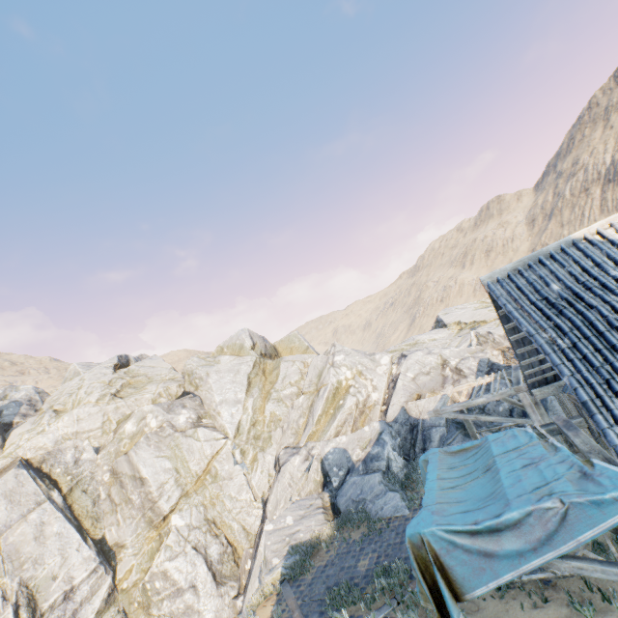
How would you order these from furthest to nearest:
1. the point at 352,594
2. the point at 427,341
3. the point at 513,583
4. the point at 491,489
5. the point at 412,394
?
the point at 427,341 → the point at 412,394 → the point at 352,594 → the point at 513,583 → the point at 491,489

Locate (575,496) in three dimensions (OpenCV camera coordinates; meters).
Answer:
(3.67, 2.58, 4.24)

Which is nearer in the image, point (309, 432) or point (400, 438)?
point (400, 438)

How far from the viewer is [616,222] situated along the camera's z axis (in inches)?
206

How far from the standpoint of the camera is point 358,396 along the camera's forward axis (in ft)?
64.2

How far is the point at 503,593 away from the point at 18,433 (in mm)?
29832

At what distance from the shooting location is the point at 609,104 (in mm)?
68625

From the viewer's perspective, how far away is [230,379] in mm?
25406

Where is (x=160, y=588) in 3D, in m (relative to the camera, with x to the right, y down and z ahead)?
(-8.49, 16.02, 17.70)

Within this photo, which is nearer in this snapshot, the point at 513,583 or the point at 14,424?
the point at 513,583

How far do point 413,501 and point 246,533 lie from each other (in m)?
12.2

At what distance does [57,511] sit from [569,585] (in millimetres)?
25988

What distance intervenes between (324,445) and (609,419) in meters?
15.7

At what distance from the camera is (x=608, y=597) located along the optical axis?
5.77 m

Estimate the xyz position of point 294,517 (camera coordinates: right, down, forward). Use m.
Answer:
(-0.67, 9.34, 13.87)

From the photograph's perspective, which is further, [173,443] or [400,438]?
[173,443]

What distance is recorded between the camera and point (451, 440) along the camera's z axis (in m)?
15.2

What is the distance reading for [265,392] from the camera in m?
25.3

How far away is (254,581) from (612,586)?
1533 cm

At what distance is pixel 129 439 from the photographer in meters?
23.0

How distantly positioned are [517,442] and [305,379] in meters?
18.1

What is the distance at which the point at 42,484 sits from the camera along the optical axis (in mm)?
20453

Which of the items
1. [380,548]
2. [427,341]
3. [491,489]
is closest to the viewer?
[491,489]
